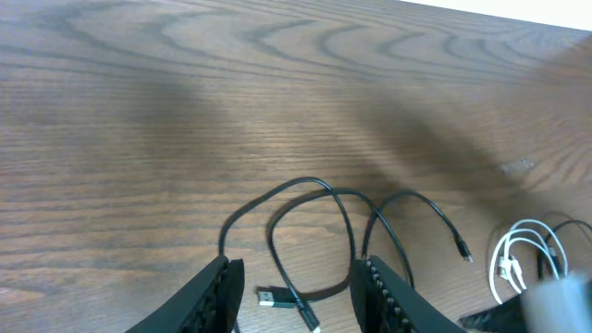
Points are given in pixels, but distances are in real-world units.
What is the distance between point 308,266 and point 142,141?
0.199m

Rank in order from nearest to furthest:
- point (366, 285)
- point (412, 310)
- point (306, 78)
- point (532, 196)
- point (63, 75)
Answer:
1. point (412, 310)
2. point (366, 285)
3. point (63, 75)
4. point (306, 78)
5. point (532, 196)

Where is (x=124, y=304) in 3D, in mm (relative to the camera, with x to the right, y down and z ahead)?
(-138, 109, 236)

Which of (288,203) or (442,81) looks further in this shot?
(442,81)

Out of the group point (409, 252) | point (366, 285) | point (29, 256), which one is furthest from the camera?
point (409, 252)

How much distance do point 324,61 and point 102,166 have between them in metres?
0.281

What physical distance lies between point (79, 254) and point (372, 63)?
1.313ft

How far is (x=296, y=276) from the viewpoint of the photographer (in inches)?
11.47

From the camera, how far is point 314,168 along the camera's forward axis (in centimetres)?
33.7

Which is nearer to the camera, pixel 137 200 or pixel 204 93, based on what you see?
pixel 137 200

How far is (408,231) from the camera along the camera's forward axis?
1.159 ft

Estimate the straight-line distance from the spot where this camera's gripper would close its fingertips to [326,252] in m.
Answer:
0.223

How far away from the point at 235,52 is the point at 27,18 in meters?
0.195

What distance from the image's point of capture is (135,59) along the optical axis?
30.4 centimetres

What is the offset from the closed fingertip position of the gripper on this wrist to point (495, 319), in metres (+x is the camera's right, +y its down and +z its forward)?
(0.141, 0.075, 0.117)

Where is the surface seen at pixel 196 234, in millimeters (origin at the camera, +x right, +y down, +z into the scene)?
(-92, 61, 271)

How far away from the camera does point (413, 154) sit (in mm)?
396

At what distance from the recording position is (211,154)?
300 mm

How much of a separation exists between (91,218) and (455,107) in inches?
18.97

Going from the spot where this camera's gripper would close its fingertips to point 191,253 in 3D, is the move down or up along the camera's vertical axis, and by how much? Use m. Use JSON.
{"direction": "down", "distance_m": 0.043}

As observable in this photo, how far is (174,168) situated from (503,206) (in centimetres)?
43.7

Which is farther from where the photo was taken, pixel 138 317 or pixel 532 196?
pixel 532 196

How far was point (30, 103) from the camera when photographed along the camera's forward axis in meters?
0.259

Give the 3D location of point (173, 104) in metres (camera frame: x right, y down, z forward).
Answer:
(-0.127, -0.064, 0.304)

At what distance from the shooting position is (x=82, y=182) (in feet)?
0.831

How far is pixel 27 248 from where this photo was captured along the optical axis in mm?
226

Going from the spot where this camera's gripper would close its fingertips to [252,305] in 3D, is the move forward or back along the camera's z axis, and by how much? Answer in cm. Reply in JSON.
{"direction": "forward", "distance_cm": 17.4}
